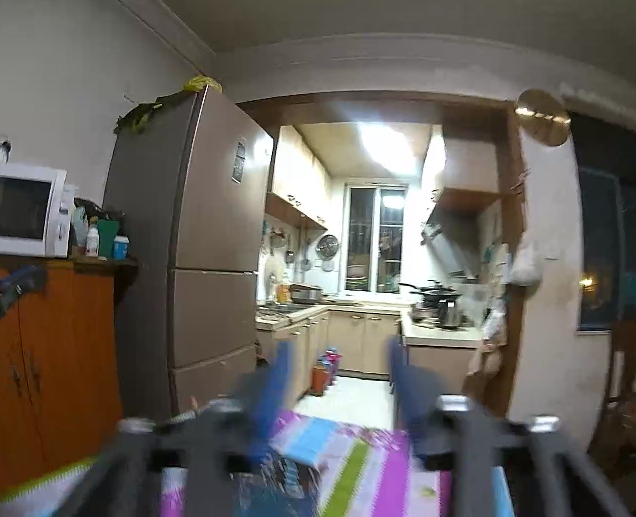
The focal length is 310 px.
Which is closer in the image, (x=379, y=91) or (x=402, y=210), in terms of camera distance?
(x=379, y=91)

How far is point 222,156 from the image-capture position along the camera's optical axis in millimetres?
1144

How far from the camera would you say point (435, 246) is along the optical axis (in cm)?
277.9

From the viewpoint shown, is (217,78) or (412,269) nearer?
(217,78)

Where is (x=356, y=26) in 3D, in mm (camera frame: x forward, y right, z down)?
(1412, 196, -1363)

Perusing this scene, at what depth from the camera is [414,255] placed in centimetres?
355.3

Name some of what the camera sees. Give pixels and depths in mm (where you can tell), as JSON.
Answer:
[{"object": "orange wooden cabinet", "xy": [63, 356]}, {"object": "box", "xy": [274, 497], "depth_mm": 296}]

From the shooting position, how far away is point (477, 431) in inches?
2.43

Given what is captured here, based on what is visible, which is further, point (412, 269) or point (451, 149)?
point (412, 269)

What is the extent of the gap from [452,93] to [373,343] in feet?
8.10

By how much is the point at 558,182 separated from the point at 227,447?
1779 millimetres

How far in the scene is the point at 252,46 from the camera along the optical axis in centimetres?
163.4

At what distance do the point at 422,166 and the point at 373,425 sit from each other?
256.4 cm

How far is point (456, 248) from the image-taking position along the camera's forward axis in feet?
7.20

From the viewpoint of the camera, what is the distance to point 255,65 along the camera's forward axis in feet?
5.62

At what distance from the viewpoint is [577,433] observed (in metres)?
1.06

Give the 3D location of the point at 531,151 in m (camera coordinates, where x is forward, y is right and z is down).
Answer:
(1.263, 1.105, -0.583)

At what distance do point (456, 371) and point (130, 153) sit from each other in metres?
2.03
